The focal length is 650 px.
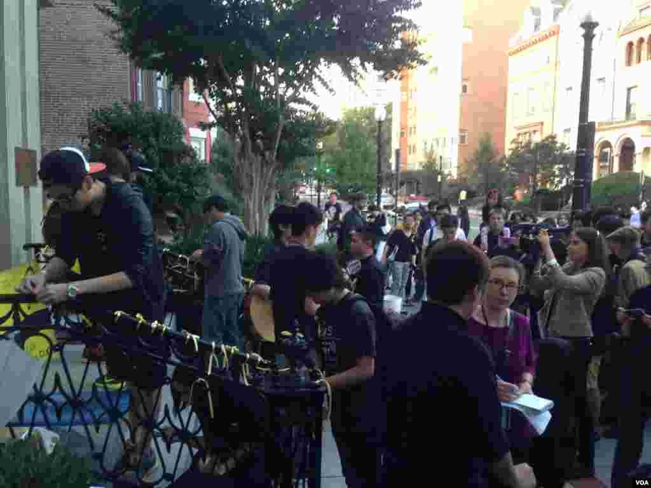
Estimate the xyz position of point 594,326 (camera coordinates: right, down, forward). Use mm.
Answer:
(2225, 682, 5371)

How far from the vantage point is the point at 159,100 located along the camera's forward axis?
23156 mm

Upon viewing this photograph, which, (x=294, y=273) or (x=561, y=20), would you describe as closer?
(x=294, y=273)

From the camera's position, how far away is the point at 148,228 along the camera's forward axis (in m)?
3.77

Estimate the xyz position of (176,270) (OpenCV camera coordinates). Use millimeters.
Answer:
(-1794, 317, 7801)

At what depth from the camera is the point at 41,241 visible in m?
9.72

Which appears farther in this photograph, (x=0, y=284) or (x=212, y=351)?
(x=0, y=284)

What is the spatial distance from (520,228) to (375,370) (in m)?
6.61

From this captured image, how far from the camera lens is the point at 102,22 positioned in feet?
64.8

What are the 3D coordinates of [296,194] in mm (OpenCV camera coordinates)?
(-1723, -2973, 38625)

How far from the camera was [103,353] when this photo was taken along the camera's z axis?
12.3 ft

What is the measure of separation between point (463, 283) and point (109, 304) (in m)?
2.17

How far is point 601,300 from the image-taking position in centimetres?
542

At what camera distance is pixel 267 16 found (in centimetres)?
1085

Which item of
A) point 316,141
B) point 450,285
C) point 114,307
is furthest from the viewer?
point 316,141

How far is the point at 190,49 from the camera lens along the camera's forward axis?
11.1 m

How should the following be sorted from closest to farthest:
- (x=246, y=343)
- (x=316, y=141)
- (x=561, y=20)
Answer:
(x=246, y=343), (x=316, y=141), (x=561, y=20)

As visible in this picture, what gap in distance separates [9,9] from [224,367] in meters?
7.68

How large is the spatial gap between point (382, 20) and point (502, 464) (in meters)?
10.3

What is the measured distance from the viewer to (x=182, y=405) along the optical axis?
3.22m

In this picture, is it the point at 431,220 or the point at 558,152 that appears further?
the point at 558,152

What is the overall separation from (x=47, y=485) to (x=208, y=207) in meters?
5.15

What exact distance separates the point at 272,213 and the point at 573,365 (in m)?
2.99
